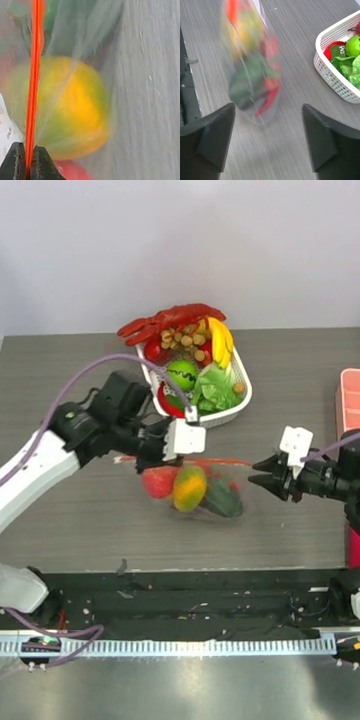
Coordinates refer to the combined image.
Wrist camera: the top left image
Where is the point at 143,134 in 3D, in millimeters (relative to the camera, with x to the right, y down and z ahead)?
(54, 46, 366)

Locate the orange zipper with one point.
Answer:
(37,0)

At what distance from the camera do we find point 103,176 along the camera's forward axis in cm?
36.6

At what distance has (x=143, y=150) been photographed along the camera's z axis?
365 millimetres

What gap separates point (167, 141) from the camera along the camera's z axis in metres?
0.36

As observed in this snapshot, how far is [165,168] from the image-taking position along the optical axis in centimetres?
36.3

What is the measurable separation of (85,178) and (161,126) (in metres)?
0.09

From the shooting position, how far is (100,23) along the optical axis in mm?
368

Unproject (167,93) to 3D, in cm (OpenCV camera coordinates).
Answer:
(7.6, 0.4, 36.7)

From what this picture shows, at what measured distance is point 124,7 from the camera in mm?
373

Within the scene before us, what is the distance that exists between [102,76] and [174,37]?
8.2 cm

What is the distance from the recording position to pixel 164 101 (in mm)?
367

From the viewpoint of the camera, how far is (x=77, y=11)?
36.6cm

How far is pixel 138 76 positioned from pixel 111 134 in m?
0.07

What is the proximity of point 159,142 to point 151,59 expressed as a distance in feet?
0.28
